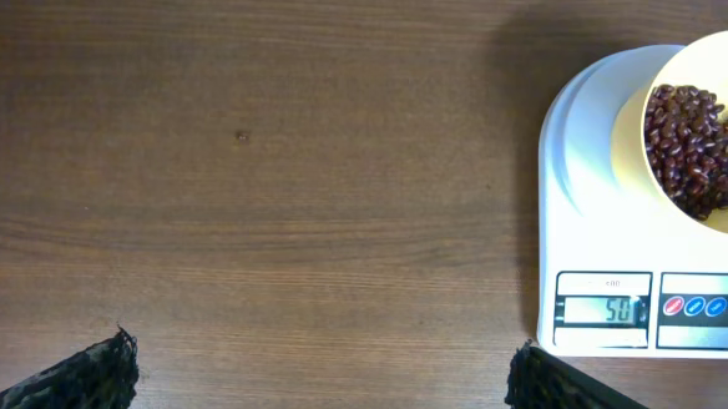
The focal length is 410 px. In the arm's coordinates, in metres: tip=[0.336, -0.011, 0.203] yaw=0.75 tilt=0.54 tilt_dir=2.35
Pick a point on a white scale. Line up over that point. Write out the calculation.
White scale: at (632, 276)
Where the gripper would land: (334, 290)
Offset right in the image ≈ 0.213 m
Offset up in the image ≈ 0.013 m
Image right, in the arm's axes = (cos(yaw), sin(yaw)) = (cos(0.75), sin(0.75)) = (0.732, 0.682)
Image up, in the arm's axes = (-sin(yaw), cos(yaw)) = (-0.682, 0.732)
Move = offset right · image right + offset up · image up = 0.213 · (0.732, 0.682) + 0.013 · (-0.682, 0.732) = (0.147, 0.155) m
Target = tip + move = (0.336, -0.011) + (0.147, 0.155) = (0.483, 0.144) m
Distance to move = √(0.147² + 0.155²) = 0.214 m
Lined up already (within 0.02 m)? 0.214 ≥ 0.02, so no
